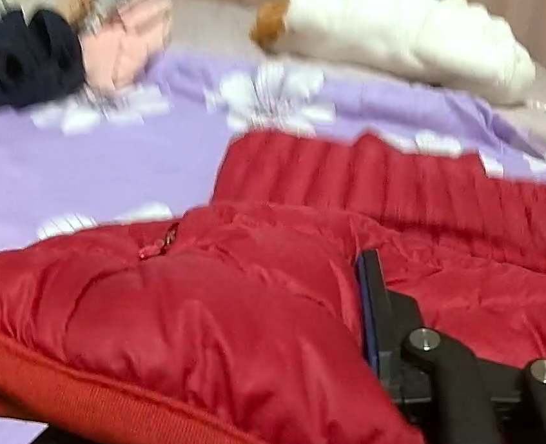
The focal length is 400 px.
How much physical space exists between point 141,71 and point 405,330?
2.606 feet

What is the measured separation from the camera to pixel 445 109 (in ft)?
2.074

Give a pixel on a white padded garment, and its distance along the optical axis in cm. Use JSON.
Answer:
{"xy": [402, 38], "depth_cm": 66.3}

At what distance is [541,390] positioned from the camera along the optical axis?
5.9cm

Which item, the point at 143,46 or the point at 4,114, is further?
the point at 143,46

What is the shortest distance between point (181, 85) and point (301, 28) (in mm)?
268

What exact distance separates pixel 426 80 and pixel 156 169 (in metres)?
0.527

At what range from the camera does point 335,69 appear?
2.354 ft

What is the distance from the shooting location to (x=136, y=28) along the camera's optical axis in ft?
2.369

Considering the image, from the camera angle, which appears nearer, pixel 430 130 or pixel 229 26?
pixel 430 130

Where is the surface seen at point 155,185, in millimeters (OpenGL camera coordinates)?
(-137, 39, -448)

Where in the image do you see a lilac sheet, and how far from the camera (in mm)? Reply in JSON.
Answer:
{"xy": [93, 161], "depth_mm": 475}

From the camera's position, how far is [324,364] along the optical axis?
65 mm

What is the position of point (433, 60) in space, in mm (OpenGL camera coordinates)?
(294, 297, -649)

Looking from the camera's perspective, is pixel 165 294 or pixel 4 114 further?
pixel 4 114

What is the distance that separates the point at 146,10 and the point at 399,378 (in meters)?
0.879

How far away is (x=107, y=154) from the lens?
49.5 cm

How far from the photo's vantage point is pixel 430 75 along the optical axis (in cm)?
67.4

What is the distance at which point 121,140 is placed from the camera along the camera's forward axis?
0.531 meters
